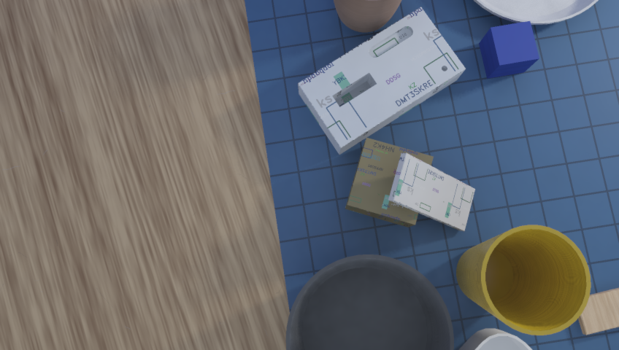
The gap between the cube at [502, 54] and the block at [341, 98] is 28 millimetres.
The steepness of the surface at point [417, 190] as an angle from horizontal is 40 degrees.
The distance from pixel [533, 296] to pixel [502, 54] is 209 millimetres.
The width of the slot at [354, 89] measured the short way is 12 millimetres.
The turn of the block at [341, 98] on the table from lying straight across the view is 33 degrees.
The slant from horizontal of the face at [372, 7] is 89 degrees.
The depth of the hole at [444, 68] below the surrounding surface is 6 millimetres.
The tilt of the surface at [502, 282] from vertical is 90 degrees.
